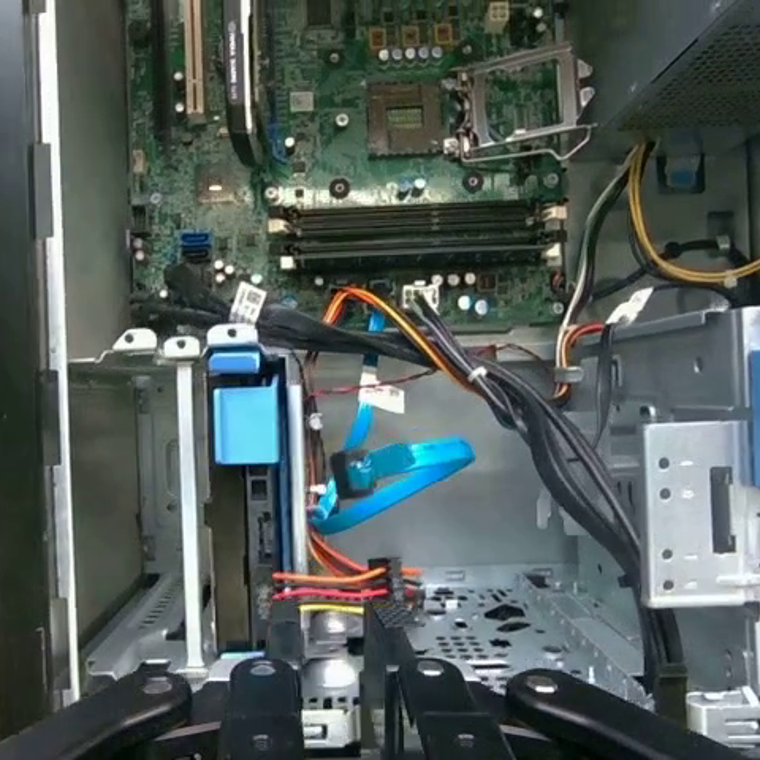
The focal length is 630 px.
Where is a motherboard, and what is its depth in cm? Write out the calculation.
Pixel: (323, 146)
Edges: (130, 165), (564, 165)
Span in pixels = 564 − 130 = 434 px
Actual span ≈ 24.3 cm
Depth = focal length × actual span ÷ span in pixels = 630 × 24.3 ÷ 434 = 35.3 cm
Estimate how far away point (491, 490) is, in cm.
36.8
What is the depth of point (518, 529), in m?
0.366
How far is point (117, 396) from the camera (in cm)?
33.9
